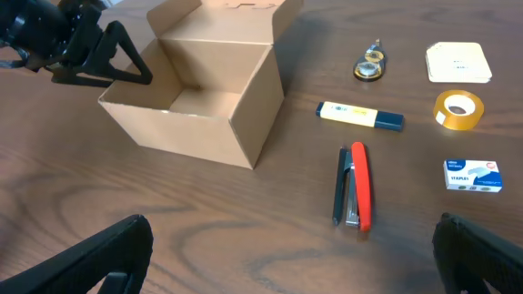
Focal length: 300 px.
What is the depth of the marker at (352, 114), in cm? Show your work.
Physical size: about 11.4 cm
Edges: (317, 108), (402, 123)
Size in the image = sqrt((402 - 317)^2 + (123 - 108)^2) = 86 px
Depth = focal length * physical size / size in the image = 300 * 11.4 / 86 = 39.8 cm
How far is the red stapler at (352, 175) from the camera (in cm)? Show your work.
Physical size: about 9.3 cm
Edges: (352, 147), (352, 226)
Size in the image = 226 - 147 = 79 px
Depth = focal length * physical size / size in the image = 300 * 9.3 / 79 = 35.3 cm
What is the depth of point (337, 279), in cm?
29.0
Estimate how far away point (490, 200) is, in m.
0.313
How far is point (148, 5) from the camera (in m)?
0.754
